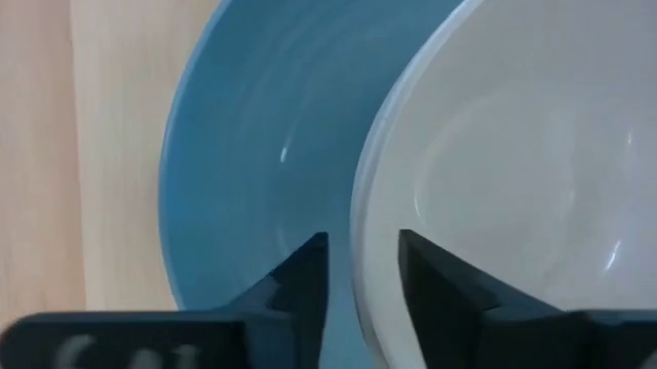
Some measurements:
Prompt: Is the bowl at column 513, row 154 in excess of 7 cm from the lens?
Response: yes

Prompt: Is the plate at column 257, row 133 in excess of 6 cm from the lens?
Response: yes

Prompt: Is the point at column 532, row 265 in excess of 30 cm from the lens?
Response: no

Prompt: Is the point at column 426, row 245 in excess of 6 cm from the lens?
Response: yes

